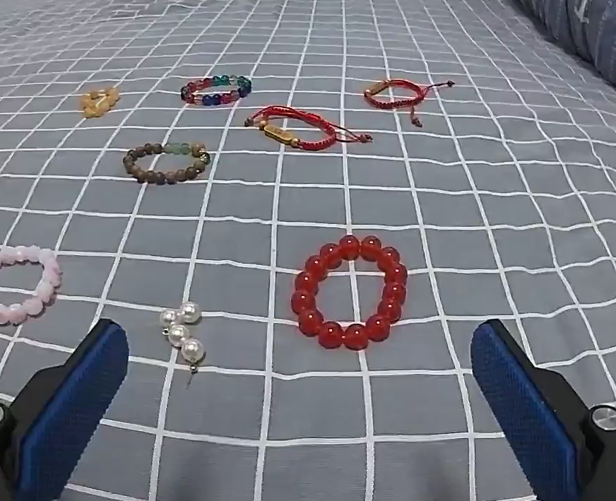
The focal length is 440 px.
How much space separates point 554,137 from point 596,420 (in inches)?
14.73

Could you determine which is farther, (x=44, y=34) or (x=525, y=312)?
(x=44, y=34)

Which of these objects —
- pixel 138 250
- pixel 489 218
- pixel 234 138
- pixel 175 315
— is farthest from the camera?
pixel 234 138

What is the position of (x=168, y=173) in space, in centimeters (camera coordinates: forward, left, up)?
(30.5, 10.3, 5.5)

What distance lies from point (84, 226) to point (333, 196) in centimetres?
17.8

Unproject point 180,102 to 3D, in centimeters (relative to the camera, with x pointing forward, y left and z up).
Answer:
(39.6, 12.5, 14.3)

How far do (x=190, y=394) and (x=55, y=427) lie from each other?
0.14m

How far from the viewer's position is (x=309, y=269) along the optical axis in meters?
0.26

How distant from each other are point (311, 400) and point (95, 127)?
312mm

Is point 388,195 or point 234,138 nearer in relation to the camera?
point 388,195

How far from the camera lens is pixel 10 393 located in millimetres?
185

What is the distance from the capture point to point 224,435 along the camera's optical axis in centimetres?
19.0

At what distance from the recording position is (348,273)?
26.6 cm

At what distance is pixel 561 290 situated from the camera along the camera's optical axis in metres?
0.25

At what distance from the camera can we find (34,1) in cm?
71.5

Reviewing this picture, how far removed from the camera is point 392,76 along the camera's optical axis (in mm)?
449

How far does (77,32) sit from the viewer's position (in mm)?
566

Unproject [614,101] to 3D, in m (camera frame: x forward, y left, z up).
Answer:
(0.441, -0.403, 0.183)

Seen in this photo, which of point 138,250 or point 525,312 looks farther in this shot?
point 138,250

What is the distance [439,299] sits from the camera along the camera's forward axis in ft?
0.82

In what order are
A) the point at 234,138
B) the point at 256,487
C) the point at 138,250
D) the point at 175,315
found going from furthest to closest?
the point at 234,138 → the point at 138,250 → the point at 175,315 → the point at 256,487

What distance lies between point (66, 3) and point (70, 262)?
760 mm

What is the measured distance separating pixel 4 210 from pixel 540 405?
1.168ft
